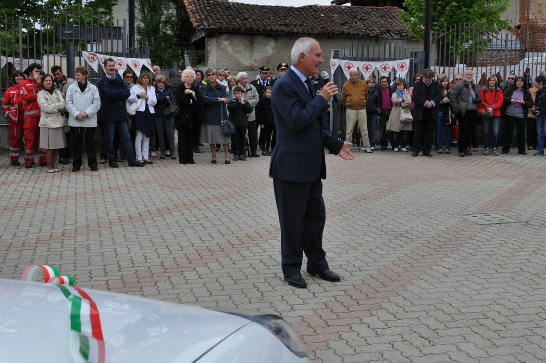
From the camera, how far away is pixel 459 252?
7234mm

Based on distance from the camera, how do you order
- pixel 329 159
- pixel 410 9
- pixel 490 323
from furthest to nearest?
pixel 410 9
pixel 329 159
pixel 490 323

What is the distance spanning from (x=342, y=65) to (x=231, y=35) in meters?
16.1

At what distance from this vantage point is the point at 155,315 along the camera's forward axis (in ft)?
7.48

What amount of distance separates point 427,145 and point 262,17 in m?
20.2

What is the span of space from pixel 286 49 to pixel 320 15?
11.7 ft

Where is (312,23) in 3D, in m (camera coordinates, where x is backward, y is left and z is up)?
(-34.84, -2.12, 8.53)

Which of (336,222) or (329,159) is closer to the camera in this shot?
(336,222)

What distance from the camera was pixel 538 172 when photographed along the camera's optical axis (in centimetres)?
1364

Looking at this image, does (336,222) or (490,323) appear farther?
(336,222)

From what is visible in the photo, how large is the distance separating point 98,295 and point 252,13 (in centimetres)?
3376

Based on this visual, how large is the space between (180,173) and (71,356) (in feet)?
38.7

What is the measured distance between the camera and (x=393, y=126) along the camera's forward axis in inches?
673

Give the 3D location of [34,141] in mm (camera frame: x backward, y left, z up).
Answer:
(-13830, 5137, 864)

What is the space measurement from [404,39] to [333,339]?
3456cm

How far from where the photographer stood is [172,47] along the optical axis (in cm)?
4665

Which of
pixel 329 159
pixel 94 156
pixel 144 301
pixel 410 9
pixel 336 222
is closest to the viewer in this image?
pixel 144 301

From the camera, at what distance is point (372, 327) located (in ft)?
16.2

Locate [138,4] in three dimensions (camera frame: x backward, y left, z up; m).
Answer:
(-48.35, 10.09, 13.27)

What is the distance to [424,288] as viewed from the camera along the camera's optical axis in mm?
5927

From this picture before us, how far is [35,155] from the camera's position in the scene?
14898mm

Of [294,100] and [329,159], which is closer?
[294,100]

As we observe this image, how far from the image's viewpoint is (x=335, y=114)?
18.3 m
